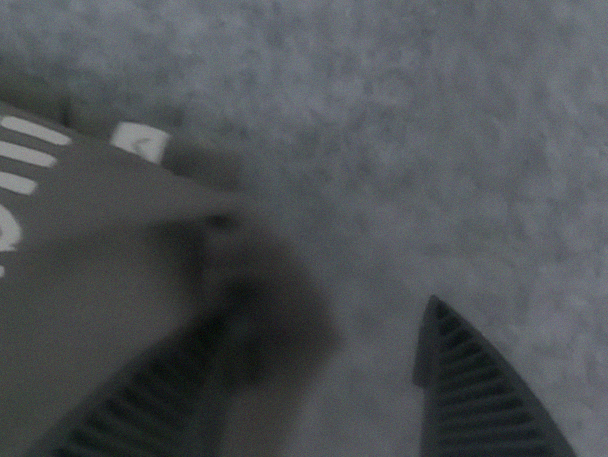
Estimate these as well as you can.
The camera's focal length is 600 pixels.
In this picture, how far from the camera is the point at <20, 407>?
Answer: 137 millimetres
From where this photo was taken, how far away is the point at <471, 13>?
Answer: 160 millimetres
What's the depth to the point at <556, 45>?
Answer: 166 millimetres
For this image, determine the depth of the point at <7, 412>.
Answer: 137 millimetres
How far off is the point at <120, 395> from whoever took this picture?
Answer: 94 millimetres
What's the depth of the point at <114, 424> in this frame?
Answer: 88 millimetres
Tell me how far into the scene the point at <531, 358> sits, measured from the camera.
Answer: 171 millimetres
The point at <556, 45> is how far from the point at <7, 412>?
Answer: 168 millimetres
